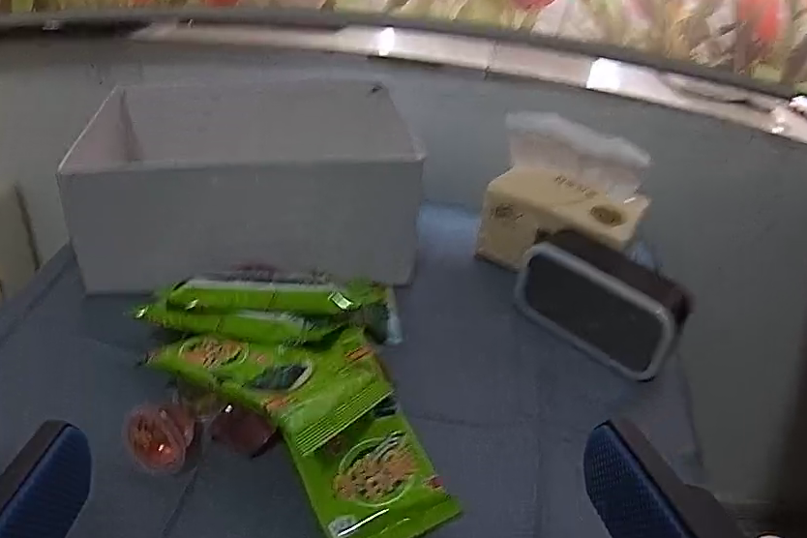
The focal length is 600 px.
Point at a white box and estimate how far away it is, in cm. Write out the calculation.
Position in the image: (178, 182)
Edges: (60, 191), (421, 179)
Apparent size = √((421 - 60)² + (191 - 179)²) = 361 px
Real size ≈ 28.3 cm
Distance from the camera = focal length · real size / apparent size = 600 · 28.3 / 361 = 47.0 cm
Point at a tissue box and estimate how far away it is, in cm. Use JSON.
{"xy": [527, 203], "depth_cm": 48.8}
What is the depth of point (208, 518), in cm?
32.1
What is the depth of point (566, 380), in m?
0.416
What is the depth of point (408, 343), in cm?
45.1
